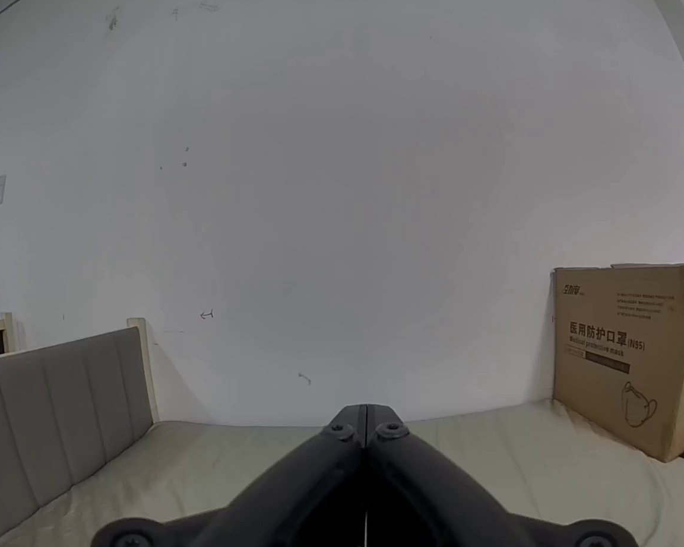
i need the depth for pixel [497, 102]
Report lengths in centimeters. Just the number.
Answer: 109.5
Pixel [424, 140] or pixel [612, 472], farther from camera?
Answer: pixel [424, 140]
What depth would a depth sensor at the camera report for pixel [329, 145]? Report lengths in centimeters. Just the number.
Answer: 111.2
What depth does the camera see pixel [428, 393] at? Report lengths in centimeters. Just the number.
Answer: 109.8
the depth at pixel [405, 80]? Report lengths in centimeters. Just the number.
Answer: 110.7
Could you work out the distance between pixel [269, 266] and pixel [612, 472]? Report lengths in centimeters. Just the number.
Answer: 117.0
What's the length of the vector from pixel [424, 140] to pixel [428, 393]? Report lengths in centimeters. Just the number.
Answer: 89.2
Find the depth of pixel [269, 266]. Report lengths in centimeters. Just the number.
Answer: 111.3
